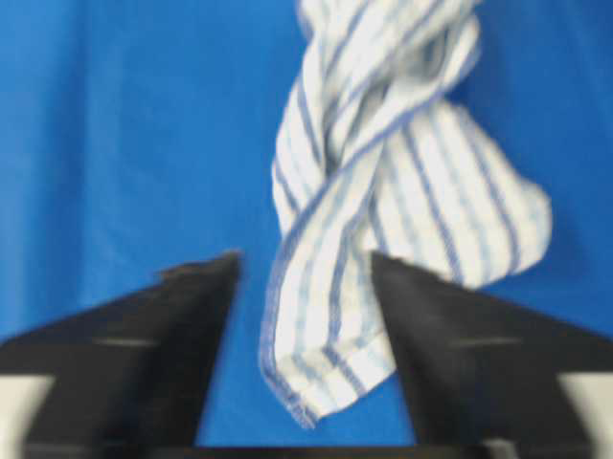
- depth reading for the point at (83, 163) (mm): 320
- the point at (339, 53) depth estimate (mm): 331
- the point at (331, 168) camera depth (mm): 312
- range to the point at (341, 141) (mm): 314
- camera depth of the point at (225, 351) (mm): 285
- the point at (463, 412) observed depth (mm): 88
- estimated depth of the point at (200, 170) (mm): 320
